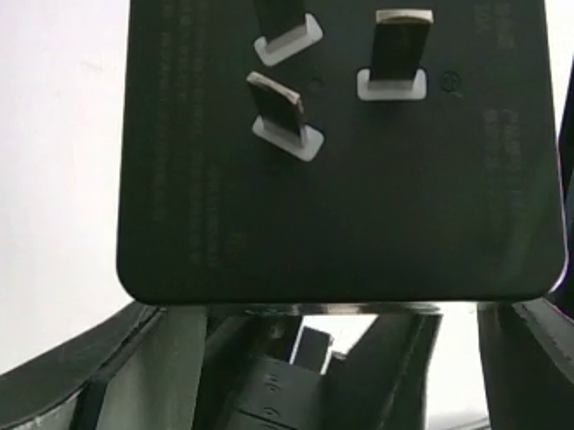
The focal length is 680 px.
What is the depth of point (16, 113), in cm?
58.8
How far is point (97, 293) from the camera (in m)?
0.680
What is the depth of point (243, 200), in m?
0.105
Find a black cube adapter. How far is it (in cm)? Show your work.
Position in the image: (304, 175)
Edge pixels: (125, 108), (551, 102)
Size in pixels = sqrt((551 - 125)**2 + (108 - 102)**2) = 426 px
True size ~ 6.7 cm
Depth = focal length * true size / size in pixels = 680 * 6.7 / 426 = 10.7 cm
